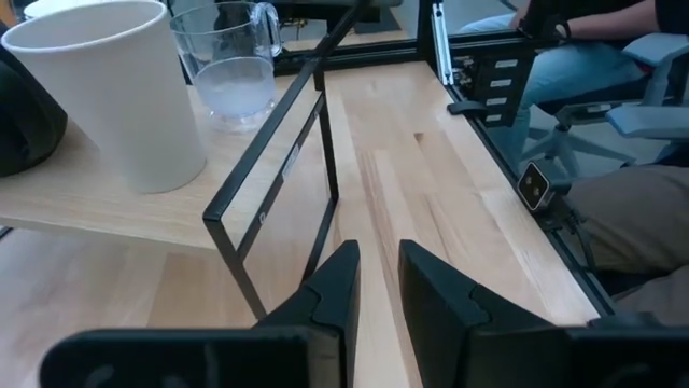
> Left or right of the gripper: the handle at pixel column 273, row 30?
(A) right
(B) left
B
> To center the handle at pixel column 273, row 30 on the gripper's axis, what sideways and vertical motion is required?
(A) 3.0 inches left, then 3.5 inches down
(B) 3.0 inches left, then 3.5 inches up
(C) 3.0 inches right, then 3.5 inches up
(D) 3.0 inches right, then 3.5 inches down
B
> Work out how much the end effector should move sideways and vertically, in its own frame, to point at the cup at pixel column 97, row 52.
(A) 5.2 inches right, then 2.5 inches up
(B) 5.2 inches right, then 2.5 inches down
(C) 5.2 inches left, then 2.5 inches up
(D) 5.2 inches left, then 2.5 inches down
C
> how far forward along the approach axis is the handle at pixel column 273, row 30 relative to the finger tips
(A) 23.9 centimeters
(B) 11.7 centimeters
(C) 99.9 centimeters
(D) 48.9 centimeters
A
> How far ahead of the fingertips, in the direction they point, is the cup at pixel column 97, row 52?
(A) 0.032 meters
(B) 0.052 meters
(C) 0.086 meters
C
